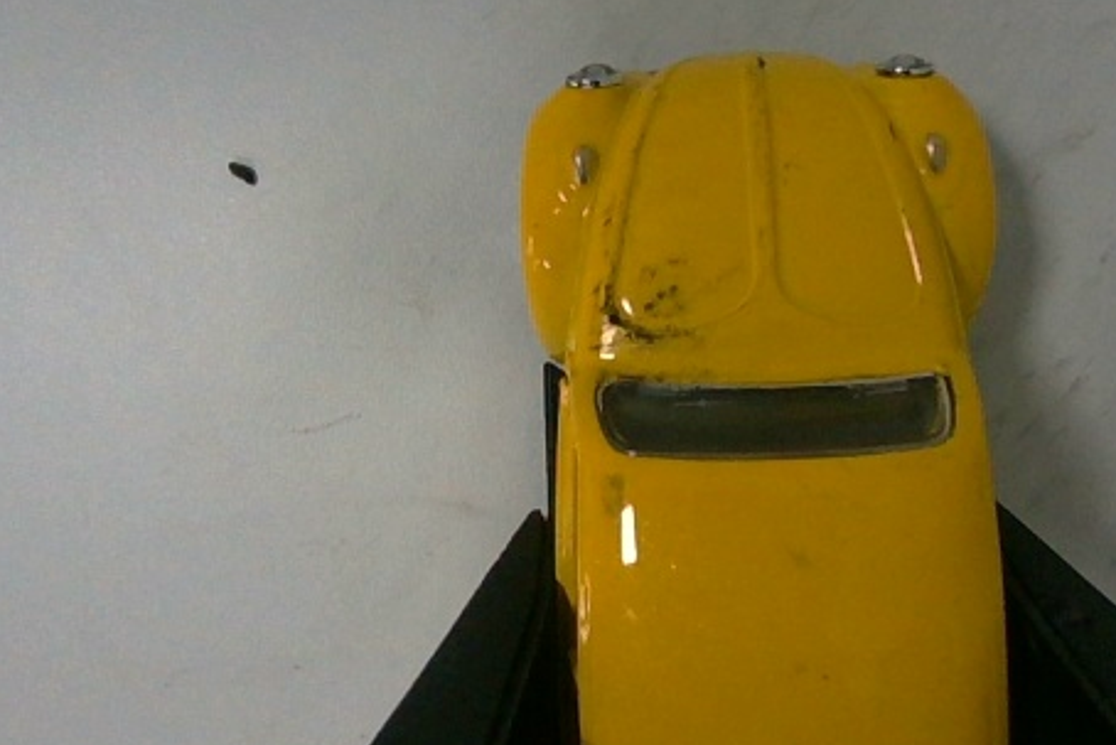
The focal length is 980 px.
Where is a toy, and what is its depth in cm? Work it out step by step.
Pixel: (763, 229)
Opposite edges: (556, 482), (989, 470)
Apparent size = √((989 − 556)² + (482 − 470)²) = 433 px
Physical size ≈ 3.6 cm
Depth = focal length × physical size / apparent size = 980 × 3.6 / 433 = 8.1 cm
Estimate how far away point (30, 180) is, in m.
0.118
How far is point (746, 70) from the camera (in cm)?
9.6
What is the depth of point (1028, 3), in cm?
11.5
